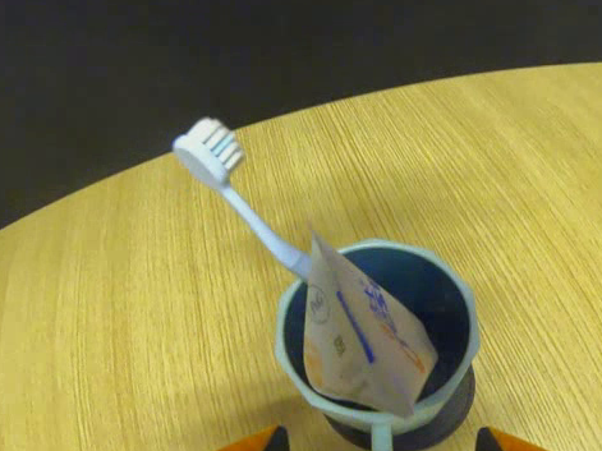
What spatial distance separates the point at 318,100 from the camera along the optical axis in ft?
1.398

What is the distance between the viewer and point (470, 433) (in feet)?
0.709

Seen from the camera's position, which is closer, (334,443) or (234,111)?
(334,443)

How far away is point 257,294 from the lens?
326mm

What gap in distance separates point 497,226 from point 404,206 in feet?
0.268

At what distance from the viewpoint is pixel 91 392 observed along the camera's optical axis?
315mm

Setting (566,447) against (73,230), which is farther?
(73,230)

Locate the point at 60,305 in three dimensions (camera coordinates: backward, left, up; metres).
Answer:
(-0.382, 0.265, -0.088)

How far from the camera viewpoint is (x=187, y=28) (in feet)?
1.023

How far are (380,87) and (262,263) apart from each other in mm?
253

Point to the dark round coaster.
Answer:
(437, 423)

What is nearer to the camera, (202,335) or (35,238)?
(202,335)

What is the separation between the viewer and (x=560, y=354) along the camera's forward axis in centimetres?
22.8

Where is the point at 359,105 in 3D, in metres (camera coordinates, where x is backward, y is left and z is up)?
(-0.423, -0.059, 0.149)

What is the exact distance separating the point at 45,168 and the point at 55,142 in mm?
48

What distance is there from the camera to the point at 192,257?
1.206ft

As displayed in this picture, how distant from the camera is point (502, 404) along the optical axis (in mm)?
220

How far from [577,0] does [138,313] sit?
59.2cm
